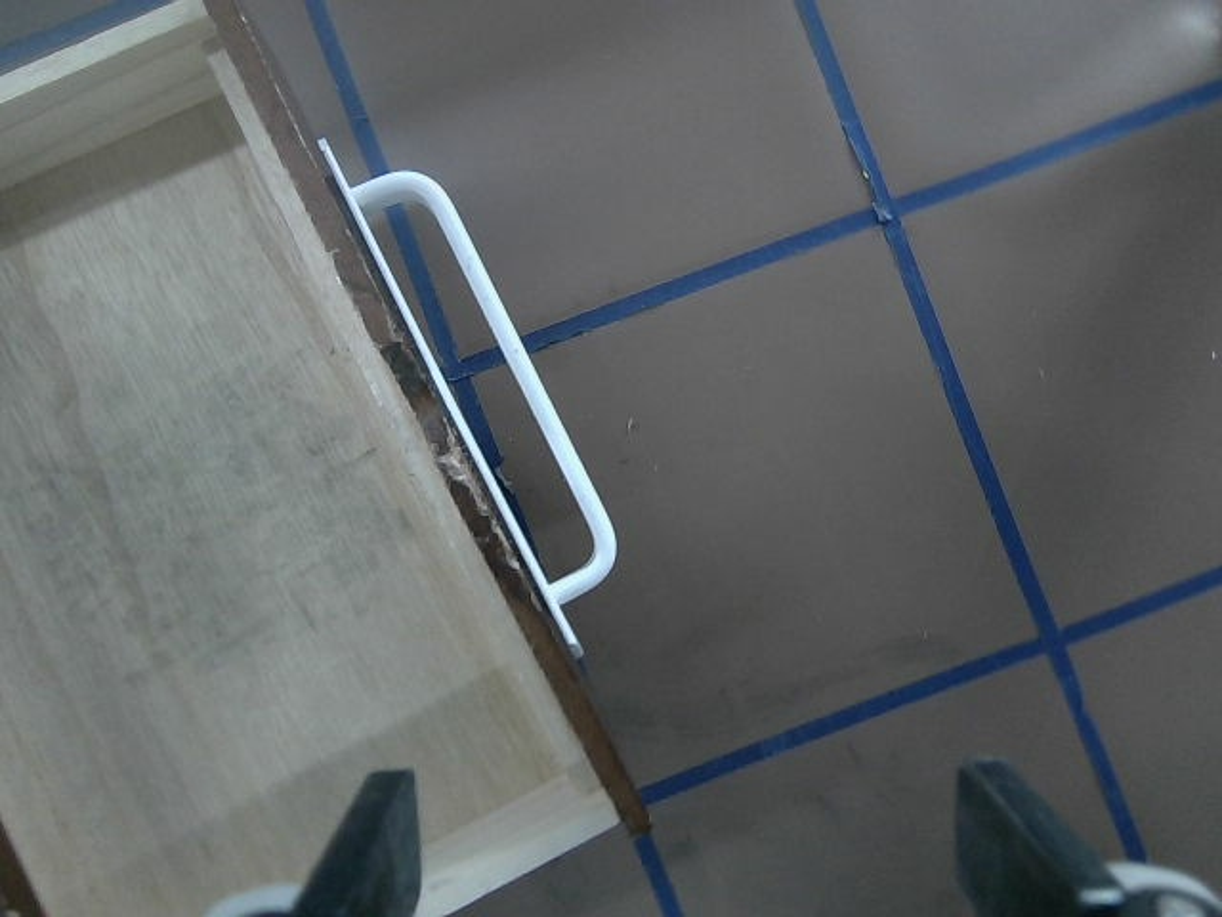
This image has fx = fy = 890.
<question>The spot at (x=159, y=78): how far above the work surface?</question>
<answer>roughly 15 centimeters</answer>
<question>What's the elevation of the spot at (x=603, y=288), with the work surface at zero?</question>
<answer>roughly 0 centimeters</answer>
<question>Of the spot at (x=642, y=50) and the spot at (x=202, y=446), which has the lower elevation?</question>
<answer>the spot at (x=642, y=50)</answer>
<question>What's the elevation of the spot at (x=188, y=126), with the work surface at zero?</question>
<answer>roughly 12 centimeters</answer>
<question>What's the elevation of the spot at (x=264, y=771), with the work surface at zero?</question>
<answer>roughly 12 centimeters</answer>
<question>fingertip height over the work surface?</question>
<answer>roughly 30 centimeters</answer>
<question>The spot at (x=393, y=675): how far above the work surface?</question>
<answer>roughly 12 centimeters</answer>
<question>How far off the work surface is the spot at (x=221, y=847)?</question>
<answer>roughly 12 centimeters</answer>
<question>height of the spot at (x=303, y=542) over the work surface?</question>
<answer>roughly 12 centimeters</answer>
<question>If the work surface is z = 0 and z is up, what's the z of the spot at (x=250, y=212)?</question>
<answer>roughly 12 centimeters</answer>
